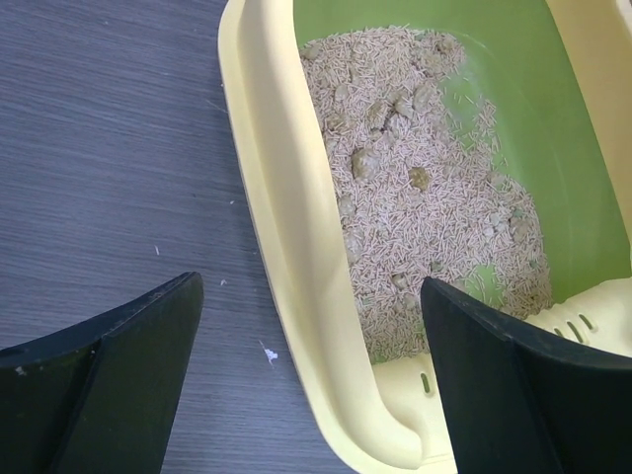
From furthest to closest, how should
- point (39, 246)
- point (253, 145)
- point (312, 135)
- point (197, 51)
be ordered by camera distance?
point (197, 51) > point (39, 246) > point (253, 145) > point (312, 135)

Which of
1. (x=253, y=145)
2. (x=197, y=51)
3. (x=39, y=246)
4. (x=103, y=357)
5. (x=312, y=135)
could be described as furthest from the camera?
(x=197, y=51)

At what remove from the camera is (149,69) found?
316 millimetres

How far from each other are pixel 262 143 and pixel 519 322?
0.175 m

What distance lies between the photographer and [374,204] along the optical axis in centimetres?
31.9

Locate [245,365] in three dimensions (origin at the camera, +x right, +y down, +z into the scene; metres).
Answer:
(-0.056, 0.100, 0.302)

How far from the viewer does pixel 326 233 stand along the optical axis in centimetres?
19.2

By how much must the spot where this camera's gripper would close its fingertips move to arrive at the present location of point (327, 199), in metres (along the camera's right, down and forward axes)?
(0.008, -0.036, 0.039)

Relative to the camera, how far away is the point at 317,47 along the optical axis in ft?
1.078

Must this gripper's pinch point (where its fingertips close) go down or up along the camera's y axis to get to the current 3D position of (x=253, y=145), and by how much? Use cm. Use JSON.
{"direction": "up", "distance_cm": 7.5}

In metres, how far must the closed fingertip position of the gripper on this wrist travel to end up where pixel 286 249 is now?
0.081

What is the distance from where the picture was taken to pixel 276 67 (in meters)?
0.191

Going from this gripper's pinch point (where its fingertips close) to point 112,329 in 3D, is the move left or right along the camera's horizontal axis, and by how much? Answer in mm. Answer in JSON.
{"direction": "left", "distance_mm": 45}

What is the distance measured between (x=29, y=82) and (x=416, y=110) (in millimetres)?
313

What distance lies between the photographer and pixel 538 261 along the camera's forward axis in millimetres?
358

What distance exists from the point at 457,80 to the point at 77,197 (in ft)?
1.119

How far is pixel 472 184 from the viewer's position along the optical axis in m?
0.350

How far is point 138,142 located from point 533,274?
0.364 metres

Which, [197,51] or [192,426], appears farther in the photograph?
[197,51]

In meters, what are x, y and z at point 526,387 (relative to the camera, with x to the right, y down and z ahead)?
(0.042, 0.029, 0.076)

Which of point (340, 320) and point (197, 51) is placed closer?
point (340, 320)

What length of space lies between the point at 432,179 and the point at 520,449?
28.4 cm

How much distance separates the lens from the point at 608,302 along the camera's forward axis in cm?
27.6

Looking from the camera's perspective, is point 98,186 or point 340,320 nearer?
point 340,320

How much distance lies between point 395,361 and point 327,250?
0.338 feet

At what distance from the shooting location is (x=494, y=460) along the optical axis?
0.294 feet

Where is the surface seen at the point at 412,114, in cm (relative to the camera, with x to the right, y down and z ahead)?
(8.3, -10.8, 33.4)
